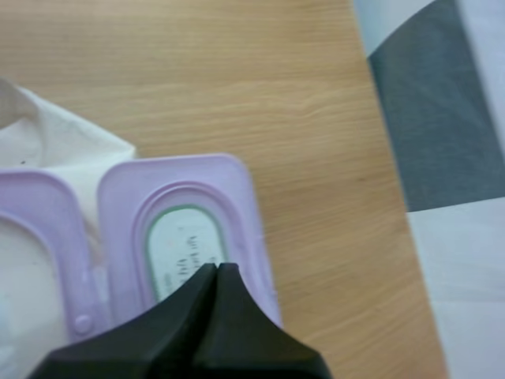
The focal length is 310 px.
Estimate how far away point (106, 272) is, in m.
0.106
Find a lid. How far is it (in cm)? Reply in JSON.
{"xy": [185, 229], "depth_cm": 12.6}
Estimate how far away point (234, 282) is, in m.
0.098
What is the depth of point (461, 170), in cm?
24.1
